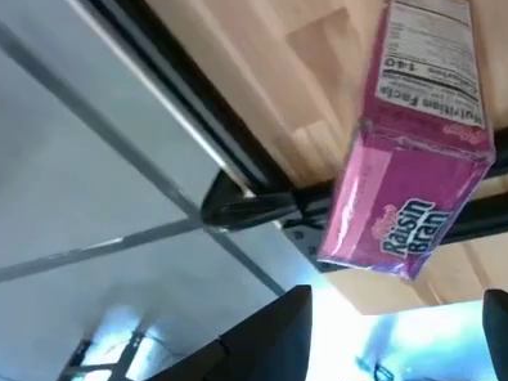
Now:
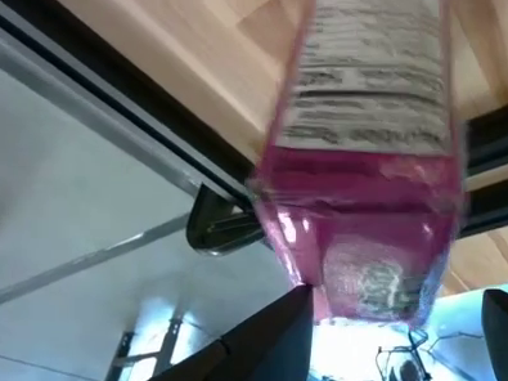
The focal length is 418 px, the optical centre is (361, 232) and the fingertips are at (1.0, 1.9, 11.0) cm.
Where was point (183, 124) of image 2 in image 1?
[222, 113]
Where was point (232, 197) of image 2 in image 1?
[249, 182]
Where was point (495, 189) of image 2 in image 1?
[475, 203]
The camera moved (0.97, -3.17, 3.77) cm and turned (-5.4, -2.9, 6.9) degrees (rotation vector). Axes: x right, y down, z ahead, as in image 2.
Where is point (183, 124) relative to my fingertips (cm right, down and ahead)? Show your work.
In image 1: (222, 113)
Lens distortion: small
Corrected for the turn = (222, 113) rotated by (5.4, 2.9, -6.9) degrees = (226, 88)
Shift in x = 226 − 183 = 43 px
Pixels from centre = 226 − 361 = -135 px
Depth = (focal length × move right − pixels from centre × move ahead) / shift = (418 × 0.97 − (-135) × 3.77) / 43 = (405.46 − (-508.95)) / 43 = 914.41 / 43 = 21.3 cm
Right of the camera = (x − centre x) × depth / focal length = (183 − 361) × 21.3 / 418 = -9.1 cm
Down from the camera = (y − centre y) × depth / focal length = (124 − 232) × 21.3 / 418 = -5.5 cm
From the fingertips = (right, down, depth) − fingertips = (-9.1, -5.5, 21.3) − (1.0, 1.9, 11.0) = (-10.1, -7.4, 10.3) cm
If I closed now, would that point be between the fingertips? no
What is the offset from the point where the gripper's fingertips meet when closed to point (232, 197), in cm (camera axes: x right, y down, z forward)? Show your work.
In image 1: (249, 182)
Lens distortion: small
Corrected for the turn = (249, 182) rotated by (5.4, 2.9, -6.9) degrees = (262, 155)
Shift in y = 155 − 197 = -42 px
Pixels from centre = 155 − 232 = -77 px
Depth = (focal length × move down − pixels from centre × move ahead) / shift = (418 × (-3.17) − (-77) × 3.77) / (-42) = (-1325.06 − (-290.29)) / (-42) = -1034.77 / (-42) = 24.6 cm
Right of the camera = (x − centre x) × depth / focal length = (232 − 361) × 24.6 / 418 = -7.6 cm
Down from the camera = (y − centre y) × depth / focal length = (197 − 232) × 24.6 / 418 = -2.1 cm
From the fingertips = (right, down, depth) − fingertips = (-7.6, -2.1, 24.6) − (1.0, 1.9, 11.0) = (-8.6, -4.0, 13.6) cm
If I closed now, would that point be between the fingertips? no
